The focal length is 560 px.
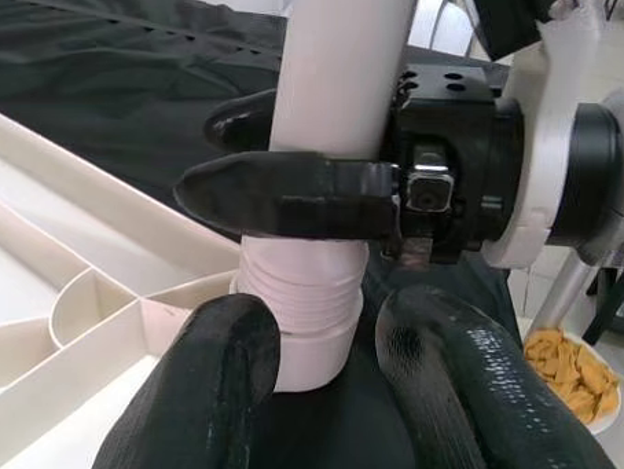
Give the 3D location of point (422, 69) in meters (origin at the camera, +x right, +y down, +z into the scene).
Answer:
(0.036, -0.054, 0.191)

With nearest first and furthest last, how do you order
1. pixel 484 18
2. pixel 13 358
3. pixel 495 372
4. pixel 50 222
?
1. pixel 495 372
2. pixel 484 18
3. pixel 13 358
4. pixel 50 222

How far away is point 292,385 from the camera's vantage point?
22.7 centimetres

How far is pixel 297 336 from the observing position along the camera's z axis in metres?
0.211

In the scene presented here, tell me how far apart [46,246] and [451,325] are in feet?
0.718

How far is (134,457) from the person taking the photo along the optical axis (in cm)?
5.8

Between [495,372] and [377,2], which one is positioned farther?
[377,2]

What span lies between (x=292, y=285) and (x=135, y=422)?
0.136m

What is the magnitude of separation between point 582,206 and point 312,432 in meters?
0.126

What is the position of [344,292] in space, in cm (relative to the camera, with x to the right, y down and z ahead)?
(1.2, 2.1, 20.6)

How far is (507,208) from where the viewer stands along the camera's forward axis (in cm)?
17.0

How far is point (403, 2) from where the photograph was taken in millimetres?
156

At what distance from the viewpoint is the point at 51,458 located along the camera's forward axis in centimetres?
17.8

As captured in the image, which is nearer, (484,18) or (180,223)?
(484,18)

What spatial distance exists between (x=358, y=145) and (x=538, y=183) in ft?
0.171

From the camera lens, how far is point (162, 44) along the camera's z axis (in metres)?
0.521

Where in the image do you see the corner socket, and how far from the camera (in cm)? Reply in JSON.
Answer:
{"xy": [300, 334], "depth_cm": 21.0}

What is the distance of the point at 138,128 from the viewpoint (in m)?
0.393
